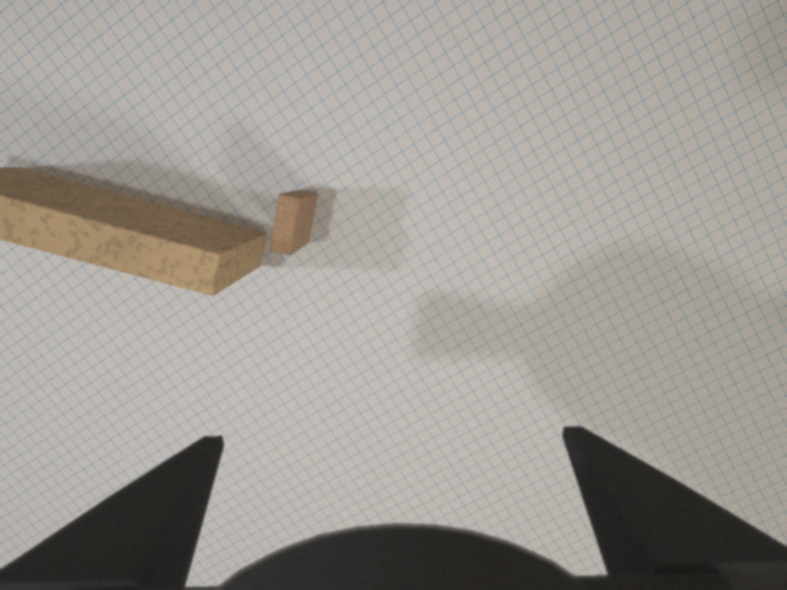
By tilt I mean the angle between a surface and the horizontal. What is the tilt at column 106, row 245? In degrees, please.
0°

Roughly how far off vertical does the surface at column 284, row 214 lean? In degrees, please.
90°

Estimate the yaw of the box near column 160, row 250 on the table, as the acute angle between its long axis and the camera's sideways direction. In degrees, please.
15°

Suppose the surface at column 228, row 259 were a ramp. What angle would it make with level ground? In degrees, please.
90°

